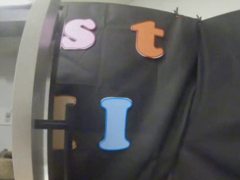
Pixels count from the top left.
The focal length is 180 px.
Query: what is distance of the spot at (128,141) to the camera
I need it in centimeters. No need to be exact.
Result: 85 cm
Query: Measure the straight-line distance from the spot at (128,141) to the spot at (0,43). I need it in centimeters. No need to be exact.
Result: 79 cm
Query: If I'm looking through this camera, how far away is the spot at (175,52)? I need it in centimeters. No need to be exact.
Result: 89 cm
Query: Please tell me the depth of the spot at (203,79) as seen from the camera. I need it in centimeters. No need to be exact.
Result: 85 cm
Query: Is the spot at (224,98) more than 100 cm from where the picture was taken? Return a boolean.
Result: false
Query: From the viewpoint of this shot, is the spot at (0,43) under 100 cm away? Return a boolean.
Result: true
